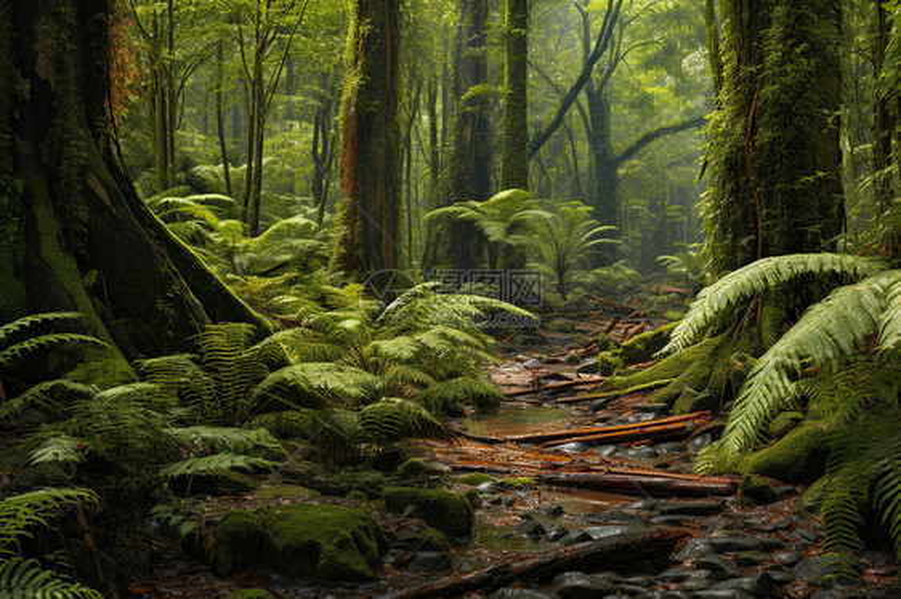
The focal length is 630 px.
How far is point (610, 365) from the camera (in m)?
7.232
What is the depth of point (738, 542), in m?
2.580
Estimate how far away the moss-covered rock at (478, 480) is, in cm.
370.3
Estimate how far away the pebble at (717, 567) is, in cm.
238.9
